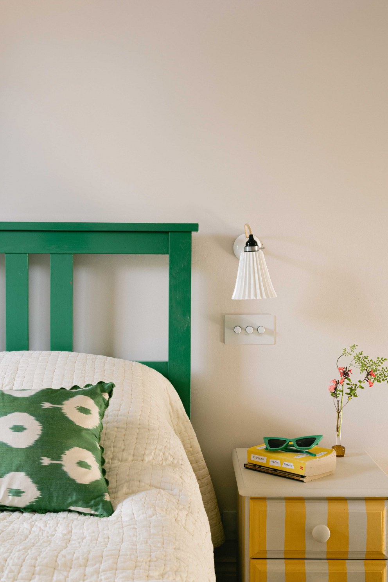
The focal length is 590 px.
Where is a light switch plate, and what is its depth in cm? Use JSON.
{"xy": [253, 323], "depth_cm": 171.2}
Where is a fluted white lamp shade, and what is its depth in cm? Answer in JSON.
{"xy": [253, 274], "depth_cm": 159.0}
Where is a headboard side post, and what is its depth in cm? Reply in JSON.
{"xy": [180, 314], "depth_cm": 163.7}
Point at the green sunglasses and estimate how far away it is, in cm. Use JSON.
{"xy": [294, 442], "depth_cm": 152.9}
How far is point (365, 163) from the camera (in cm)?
173.4
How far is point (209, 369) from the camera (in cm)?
171.7
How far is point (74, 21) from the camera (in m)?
1.693
